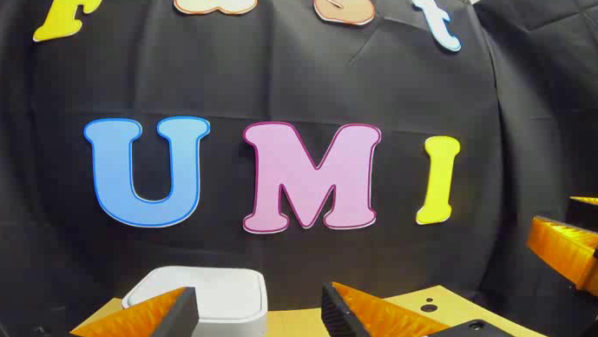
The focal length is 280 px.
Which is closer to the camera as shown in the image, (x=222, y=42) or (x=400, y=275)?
(x=222, y=42)

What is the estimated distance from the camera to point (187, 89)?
620mm

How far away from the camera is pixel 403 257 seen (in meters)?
0.81

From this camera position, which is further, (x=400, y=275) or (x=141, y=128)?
(x=400, y=275)

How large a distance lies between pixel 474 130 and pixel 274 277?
0.83 m

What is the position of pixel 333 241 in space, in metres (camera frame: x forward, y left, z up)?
(0.745, -0.100, -0.227)

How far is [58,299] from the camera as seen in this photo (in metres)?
0.54

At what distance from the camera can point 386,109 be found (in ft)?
2.41

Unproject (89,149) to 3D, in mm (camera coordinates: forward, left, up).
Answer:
(562, 530, 51)

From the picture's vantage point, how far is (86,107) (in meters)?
0.55

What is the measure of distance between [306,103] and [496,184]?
2.587ft

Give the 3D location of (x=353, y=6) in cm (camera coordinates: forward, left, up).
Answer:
(71.5, -18.9, 56.1)

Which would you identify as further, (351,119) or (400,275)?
(400,275)

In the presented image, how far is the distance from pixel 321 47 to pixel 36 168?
0.91 metres

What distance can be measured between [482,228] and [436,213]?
27.3 centimetres

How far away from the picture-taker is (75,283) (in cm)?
58.1

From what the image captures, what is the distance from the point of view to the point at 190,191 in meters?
0.64

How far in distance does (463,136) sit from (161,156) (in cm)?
90.4

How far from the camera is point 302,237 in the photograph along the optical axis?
72.5cm

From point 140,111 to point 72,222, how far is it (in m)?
0.41

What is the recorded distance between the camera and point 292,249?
0.72 metres
